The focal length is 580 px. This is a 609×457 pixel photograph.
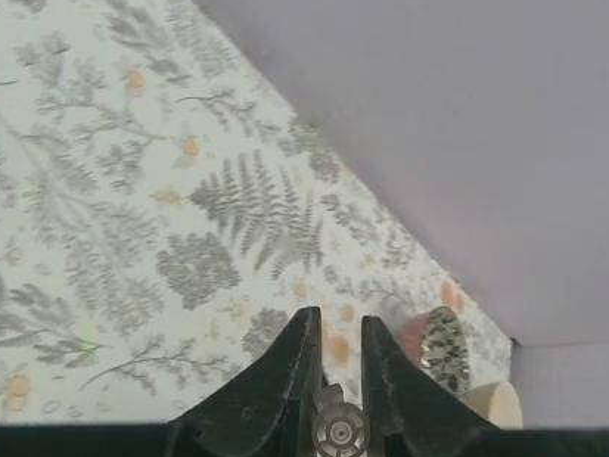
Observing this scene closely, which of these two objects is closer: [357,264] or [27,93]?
[27,93]

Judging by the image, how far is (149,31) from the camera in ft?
1.330

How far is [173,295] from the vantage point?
1.265 feet

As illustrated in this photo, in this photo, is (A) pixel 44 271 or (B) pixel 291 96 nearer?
(A) pixel 44 271

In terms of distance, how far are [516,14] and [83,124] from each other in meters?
0.303

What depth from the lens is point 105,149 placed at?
363mm

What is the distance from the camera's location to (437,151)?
1.845 feet

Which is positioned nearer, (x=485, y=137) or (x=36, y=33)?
(x=36, y=33)

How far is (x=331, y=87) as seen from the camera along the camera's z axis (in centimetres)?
51.7

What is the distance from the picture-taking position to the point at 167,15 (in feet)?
1.379

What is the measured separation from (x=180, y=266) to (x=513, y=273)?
0.502m

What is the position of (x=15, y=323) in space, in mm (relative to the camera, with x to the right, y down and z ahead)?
(-147, 49, 303)

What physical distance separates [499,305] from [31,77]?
0.693 m

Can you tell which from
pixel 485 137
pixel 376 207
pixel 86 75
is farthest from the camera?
pixel 376 207

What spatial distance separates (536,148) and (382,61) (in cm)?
17.1

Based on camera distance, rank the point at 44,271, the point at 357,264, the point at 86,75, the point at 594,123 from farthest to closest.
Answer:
the point at 357,264 > the point at 594,123 > the point at 86,75 > the point at 44,271

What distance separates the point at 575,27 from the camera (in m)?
0.409

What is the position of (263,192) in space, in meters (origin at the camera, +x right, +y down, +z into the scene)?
(-0.033, -0.029, 0.475)

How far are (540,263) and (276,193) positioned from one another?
0.394 metres

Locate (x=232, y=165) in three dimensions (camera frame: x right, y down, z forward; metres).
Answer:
(-0.054, -0.047, 0.450)

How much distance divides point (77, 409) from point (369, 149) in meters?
0.366

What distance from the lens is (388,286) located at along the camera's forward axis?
61.4cm

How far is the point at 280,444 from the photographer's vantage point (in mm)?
72
